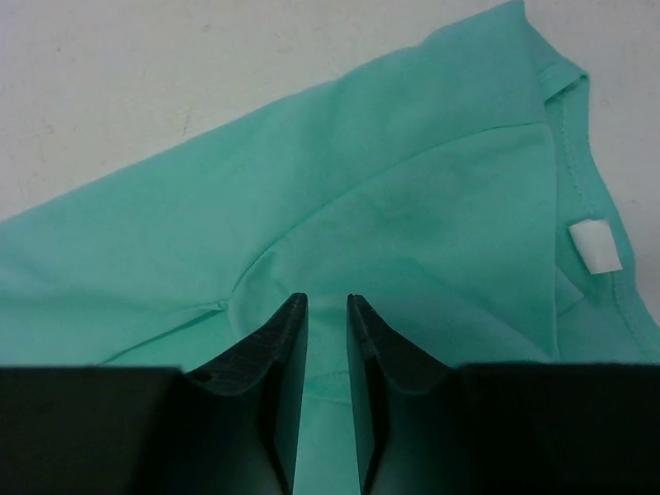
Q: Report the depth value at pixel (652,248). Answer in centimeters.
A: ~19.9 centimeters
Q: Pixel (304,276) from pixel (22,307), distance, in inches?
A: ~6.8 inches
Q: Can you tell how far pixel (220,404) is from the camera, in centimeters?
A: ~4.2 centimeters
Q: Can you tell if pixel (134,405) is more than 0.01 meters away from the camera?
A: Yes
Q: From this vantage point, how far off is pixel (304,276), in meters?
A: ~0.213 meters
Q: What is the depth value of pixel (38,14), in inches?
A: ~10.1 inches
